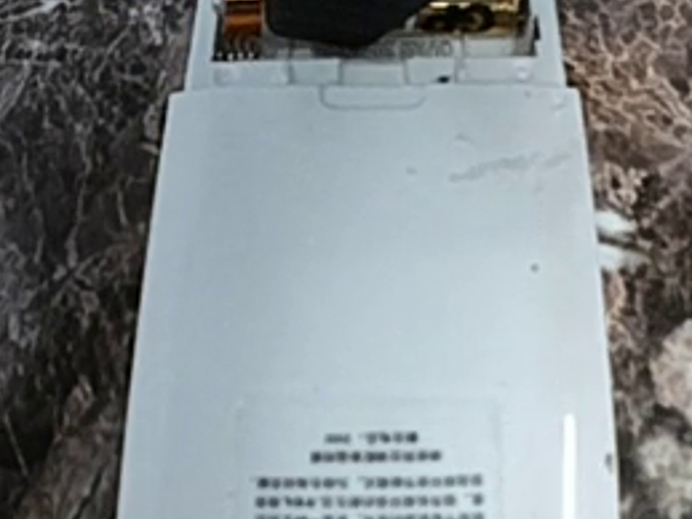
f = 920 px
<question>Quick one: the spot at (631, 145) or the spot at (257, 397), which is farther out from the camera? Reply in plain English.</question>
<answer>Of the spot at (257, 397) and the spot at (631, 145), the more distant from the viewpoint is the spot at (631, 145).</answer>
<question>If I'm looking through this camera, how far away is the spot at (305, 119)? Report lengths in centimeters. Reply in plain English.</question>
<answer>Relative to the camera, the spot at (305, 119) sits at a depth of 11.5cm.</answer>
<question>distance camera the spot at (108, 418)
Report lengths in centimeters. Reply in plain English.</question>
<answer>Along the camera's viewing axis, the spot at (108, 418) is 11.9cm out.</answer>
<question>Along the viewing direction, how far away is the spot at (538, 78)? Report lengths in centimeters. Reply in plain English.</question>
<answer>In camera coordinates, the spot at (538, 78) has a depth of 11.8cm.</answer>
